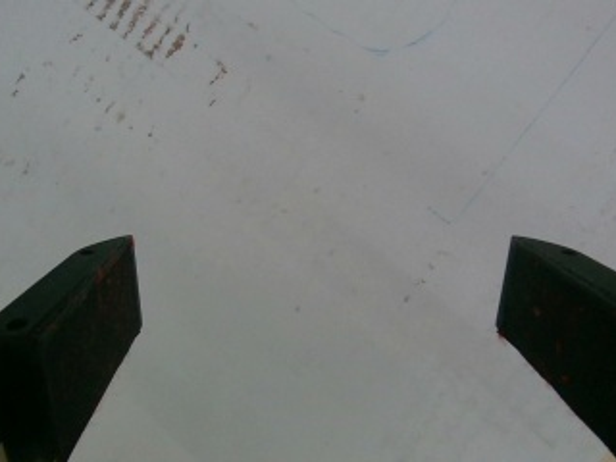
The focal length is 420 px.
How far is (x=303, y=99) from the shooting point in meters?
0.237

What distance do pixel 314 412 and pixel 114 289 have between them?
16.1cm

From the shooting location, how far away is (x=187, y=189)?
235 mm

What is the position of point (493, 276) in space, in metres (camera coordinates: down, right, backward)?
(0.023, 0.093, -0.218)

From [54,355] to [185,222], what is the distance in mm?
177

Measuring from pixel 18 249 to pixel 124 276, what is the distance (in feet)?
0.662

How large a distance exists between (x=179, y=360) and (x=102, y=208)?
9.9 centimetres

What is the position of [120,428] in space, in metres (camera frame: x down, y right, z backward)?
(0.107, -0.102, -0.219)

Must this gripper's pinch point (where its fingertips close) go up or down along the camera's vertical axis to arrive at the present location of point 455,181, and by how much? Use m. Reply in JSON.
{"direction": "up", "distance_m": 0.032}

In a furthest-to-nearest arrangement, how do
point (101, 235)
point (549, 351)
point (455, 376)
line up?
point (101, 235)
point (455, 376)
point (549, 351)

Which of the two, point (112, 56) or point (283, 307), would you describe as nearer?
point (283, 307)

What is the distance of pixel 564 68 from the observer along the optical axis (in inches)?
9.05

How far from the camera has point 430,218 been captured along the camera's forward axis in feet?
0.734

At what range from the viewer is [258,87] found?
240 mm

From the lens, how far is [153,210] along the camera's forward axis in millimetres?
234

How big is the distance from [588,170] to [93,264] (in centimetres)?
23.6

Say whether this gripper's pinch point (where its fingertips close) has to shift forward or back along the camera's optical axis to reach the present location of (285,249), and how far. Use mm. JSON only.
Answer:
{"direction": "forward", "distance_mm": 114}

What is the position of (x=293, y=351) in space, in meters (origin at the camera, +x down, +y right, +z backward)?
(0.063, -0.008, -0.219)

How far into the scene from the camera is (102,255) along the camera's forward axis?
0.081 metres

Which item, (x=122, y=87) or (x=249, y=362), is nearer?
(x=249, y=362)

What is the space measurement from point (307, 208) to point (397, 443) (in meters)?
0.127

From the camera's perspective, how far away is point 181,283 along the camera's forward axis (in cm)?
22.8

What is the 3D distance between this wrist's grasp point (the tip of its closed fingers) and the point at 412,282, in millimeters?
121

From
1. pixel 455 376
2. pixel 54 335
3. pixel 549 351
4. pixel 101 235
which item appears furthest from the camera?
pixel 101 235

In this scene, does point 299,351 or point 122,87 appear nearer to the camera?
point 299,351

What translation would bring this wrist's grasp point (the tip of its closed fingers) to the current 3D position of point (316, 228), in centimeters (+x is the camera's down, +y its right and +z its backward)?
(-0.8, 0.4, -11.4)

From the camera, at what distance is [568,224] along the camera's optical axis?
21.9 centimetres
